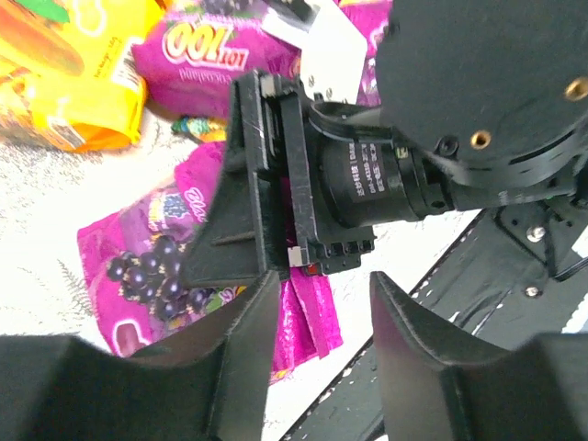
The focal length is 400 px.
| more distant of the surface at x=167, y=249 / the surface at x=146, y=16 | The surface at x=146, y=16 |
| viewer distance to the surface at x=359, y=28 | 30.7 centimetres |
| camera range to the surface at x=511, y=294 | 32.9 centimetres |
